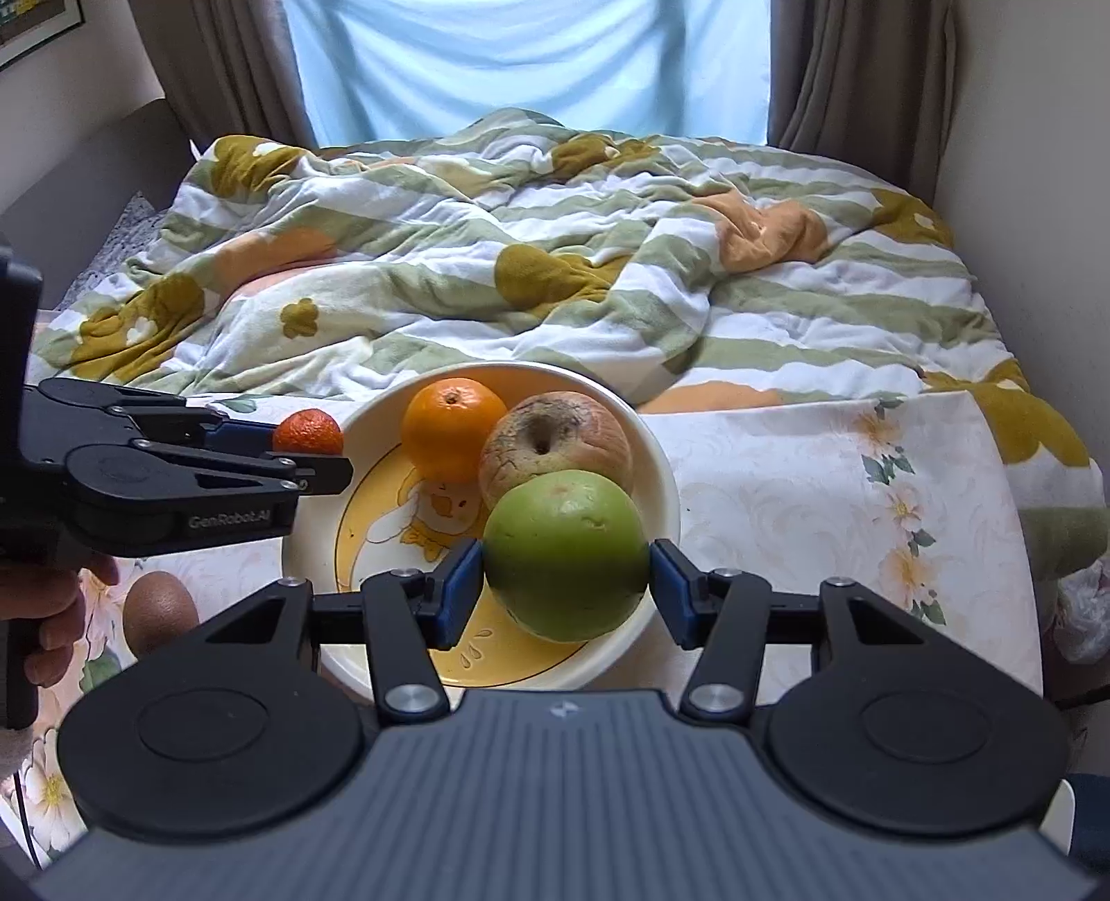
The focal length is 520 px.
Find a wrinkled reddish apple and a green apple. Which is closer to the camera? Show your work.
Wrinkled reddish apple: at (556, 430), depth ≈ 22.5 cm
Green apple: at (564, 549), depth ≈ 11.9 cm
Comparison: 11.9 < 22.5
Closer to the camera: green apple
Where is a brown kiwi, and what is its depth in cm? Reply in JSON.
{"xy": [159, 611], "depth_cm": 20.7}
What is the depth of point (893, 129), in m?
0.911
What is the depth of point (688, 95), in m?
1.136
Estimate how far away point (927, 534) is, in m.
0.236
